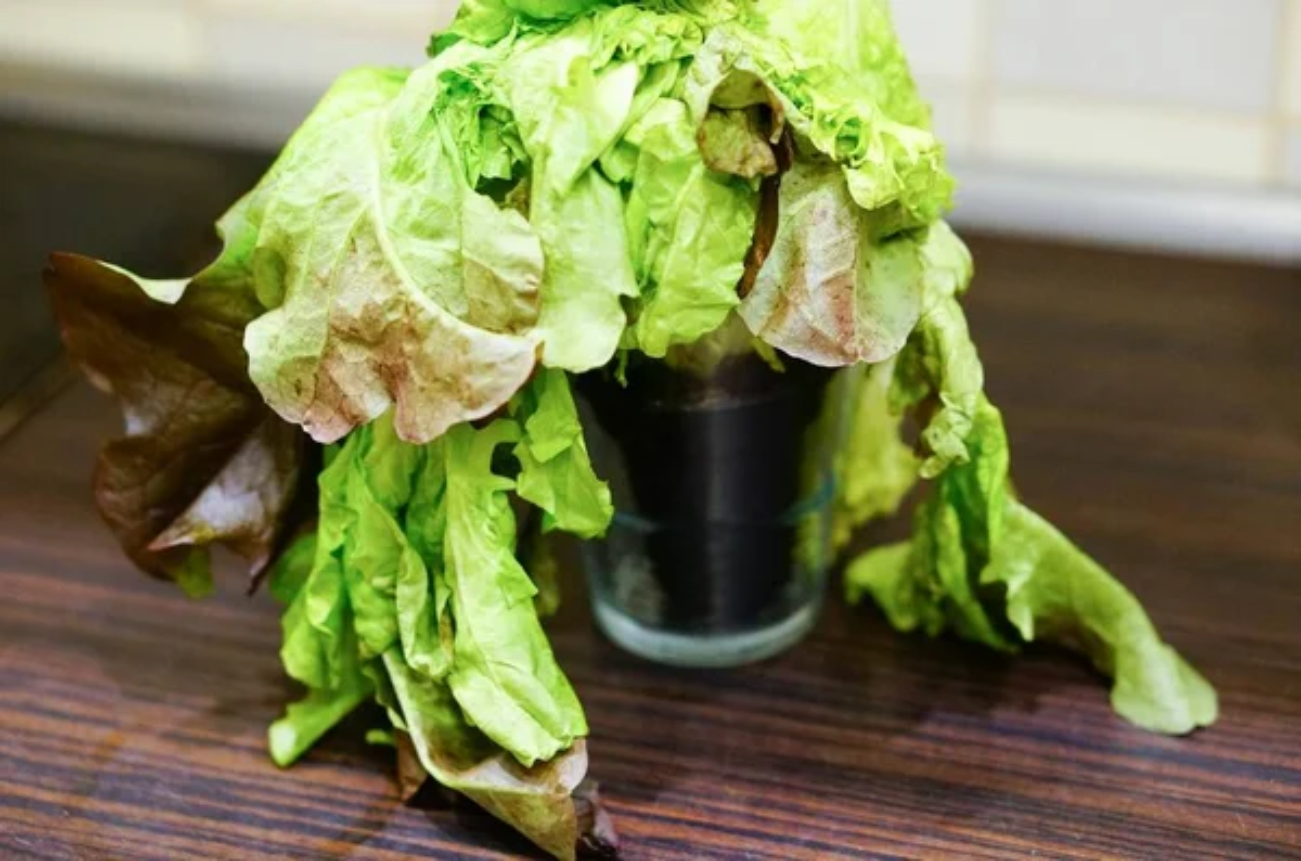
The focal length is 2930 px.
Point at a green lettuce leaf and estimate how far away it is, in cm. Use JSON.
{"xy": [439, 619], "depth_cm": 83.5}
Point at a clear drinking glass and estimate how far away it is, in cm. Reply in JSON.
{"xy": [714, 506], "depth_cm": 89.3}
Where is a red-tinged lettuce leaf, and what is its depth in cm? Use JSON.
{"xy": [181, 419], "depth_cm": 87.1}
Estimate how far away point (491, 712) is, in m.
0.825
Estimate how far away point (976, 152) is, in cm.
121.6
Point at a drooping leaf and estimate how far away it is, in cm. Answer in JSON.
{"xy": [389, 265], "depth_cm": 78.1}
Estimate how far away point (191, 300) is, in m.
0.853
